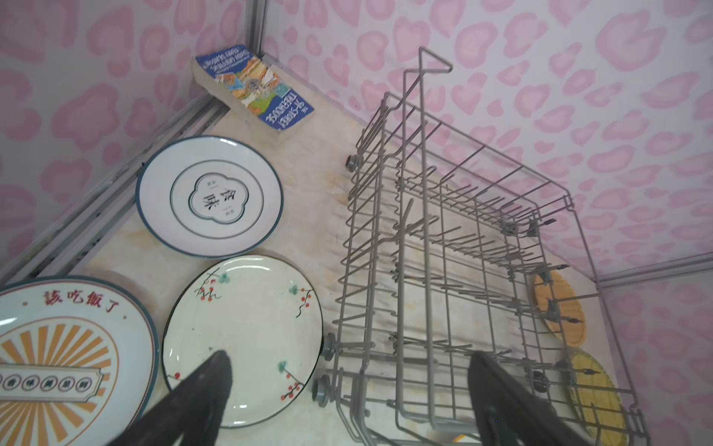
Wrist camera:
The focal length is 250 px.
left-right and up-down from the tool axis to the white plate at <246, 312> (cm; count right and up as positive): (-14.1, -18.1)
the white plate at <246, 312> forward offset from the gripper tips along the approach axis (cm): 20.9
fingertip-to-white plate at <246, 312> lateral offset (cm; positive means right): -14.1
